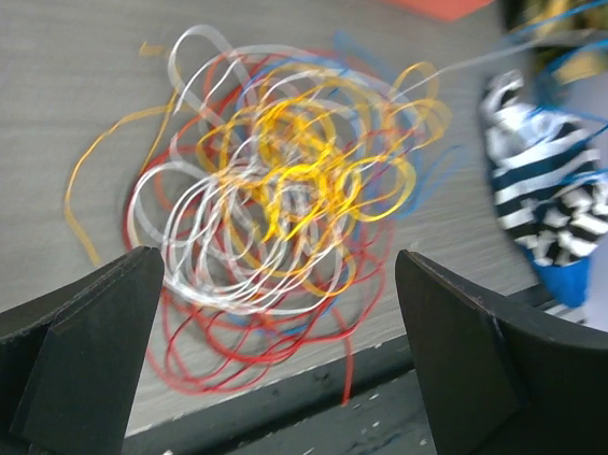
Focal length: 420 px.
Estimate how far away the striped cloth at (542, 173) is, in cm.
56.2
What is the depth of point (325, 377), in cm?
42.5
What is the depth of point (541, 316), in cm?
8.7
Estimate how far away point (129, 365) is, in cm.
11.9
